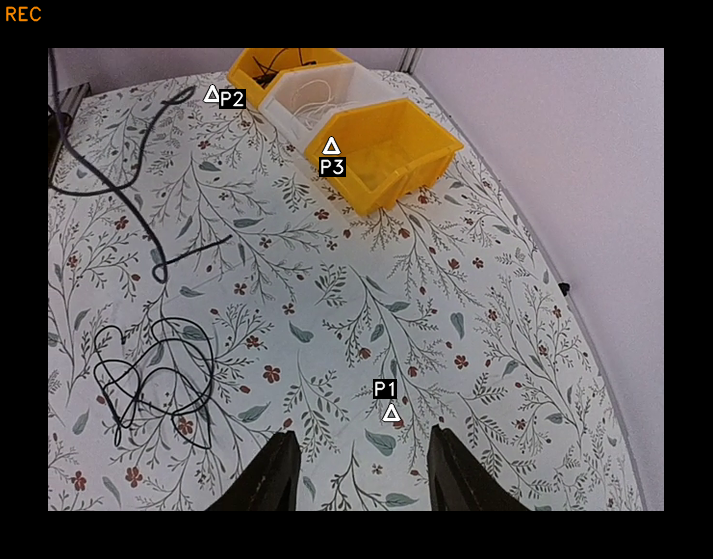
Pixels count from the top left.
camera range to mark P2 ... 47.0 cm.
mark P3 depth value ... 40.6 cm.
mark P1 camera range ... 29.7 cm.
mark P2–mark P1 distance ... 55.8 cm.
